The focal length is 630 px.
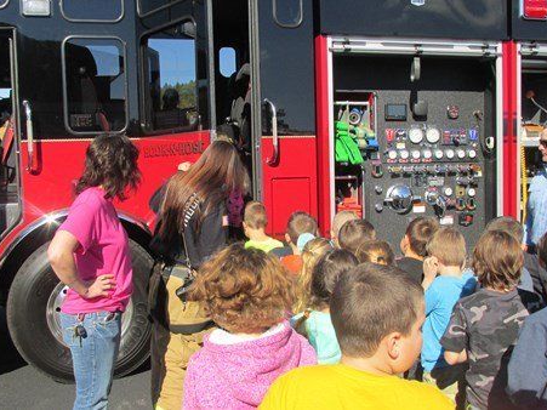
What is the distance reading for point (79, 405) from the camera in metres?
2.90

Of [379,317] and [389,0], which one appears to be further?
[389,0]

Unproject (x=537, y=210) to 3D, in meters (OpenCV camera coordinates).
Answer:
(1.63, 0.03, 3.93)

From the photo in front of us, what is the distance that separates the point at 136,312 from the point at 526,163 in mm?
3550

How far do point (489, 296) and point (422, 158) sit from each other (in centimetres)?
261

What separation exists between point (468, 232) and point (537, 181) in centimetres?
133

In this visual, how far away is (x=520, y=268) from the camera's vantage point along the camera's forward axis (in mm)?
2711

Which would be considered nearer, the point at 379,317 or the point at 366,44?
the point at 379,317

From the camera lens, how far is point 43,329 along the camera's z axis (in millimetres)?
4314

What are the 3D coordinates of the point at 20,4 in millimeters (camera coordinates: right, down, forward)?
(-1782, -1411, 4413)

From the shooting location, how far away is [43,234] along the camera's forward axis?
14.6ft

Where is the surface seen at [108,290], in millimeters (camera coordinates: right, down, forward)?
(-752, 390, 2867)

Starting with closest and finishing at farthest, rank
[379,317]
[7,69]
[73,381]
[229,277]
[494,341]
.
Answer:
[379,317], [229,277], [494,341], [73,381], [7,69]

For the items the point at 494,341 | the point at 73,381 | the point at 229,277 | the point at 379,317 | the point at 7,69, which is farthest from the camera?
the point at 7,69

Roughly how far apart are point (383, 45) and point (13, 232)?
301 cm

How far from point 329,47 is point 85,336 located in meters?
2.75

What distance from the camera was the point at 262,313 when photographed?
1.99m

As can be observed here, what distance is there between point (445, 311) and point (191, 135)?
221cm

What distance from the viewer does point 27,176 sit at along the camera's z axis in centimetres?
450

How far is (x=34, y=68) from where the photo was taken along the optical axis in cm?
446

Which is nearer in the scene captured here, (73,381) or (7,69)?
(73,381)

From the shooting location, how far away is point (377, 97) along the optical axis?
5155 millimetres

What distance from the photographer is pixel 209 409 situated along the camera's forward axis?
192cm
